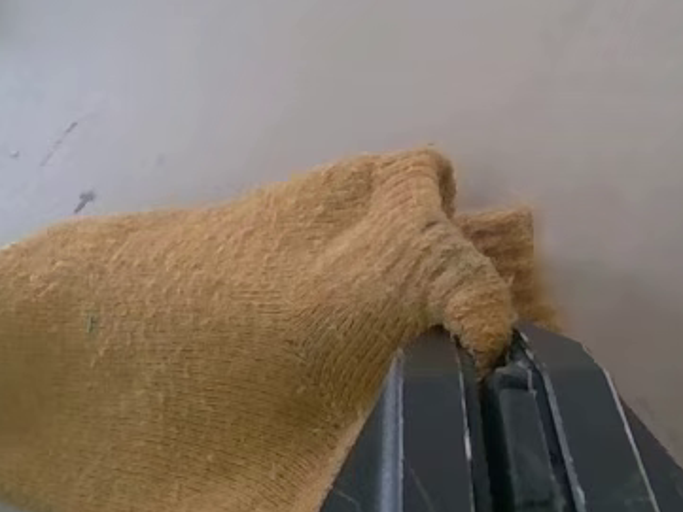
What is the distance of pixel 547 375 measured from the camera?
0.245 ft

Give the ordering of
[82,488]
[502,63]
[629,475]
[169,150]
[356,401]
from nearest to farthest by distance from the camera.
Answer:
[629,475], [356,401], [82,488], [502,63], [169,150]

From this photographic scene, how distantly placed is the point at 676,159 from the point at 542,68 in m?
0.043

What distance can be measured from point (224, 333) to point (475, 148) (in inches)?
3.18

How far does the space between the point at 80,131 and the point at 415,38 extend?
0.124 meters

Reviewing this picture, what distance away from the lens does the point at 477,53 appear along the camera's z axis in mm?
190

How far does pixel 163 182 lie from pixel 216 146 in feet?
0.064

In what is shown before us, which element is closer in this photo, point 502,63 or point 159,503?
point 159,503

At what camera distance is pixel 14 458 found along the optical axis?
16.4 centimetres

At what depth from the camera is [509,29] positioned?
0.621 feet

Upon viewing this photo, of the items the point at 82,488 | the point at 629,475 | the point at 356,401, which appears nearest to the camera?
the point at 629,475

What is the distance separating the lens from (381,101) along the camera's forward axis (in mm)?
197

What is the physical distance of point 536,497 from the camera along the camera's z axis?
0.062 metres

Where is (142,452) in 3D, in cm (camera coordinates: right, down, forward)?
(-3.6, 3.6, 13.9)

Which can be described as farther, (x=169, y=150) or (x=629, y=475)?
(x=169, y=150)

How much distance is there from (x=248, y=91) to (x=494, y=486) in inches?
7.06

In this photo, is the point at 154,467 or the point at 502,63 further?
the point at 502,63

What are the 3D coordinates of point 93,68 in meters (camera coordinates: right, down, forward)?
(-0.089, -0.068, 0.276)

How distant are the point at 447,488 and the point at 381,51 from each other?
163 millimetres

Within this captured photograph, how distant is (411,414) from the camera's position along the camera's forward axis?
0.070 metres

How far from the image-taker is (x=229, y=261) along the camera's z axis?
0.440 ft

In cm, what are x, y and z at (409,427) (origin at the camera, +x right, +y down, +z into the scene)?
(0.6, 1.6, 6.8)

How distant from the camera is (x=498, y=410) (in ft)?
0.234
